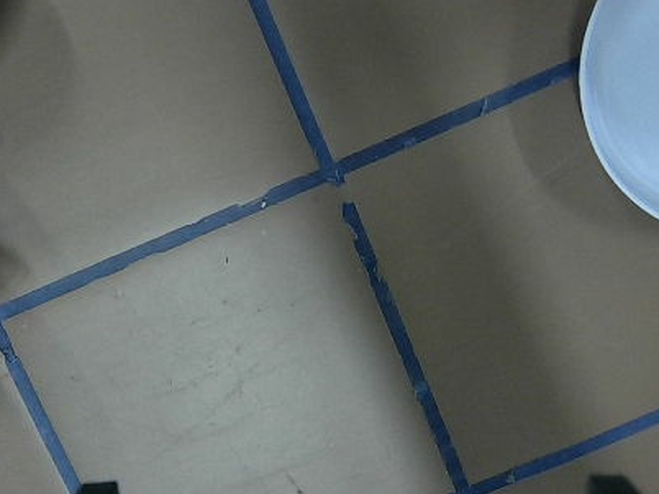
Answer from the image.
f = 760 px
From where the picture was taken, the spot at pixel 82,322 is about 49.0 cm away.
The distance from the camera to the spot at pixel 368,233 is 49.4 cm.
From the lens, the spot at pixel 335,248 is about 49.4 cm away.
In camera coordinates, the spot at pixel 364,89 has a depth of 47.7 cm.
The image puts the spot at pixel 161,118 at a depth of 47.0 cm.
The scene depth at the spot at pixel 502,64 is 48.1 cm.
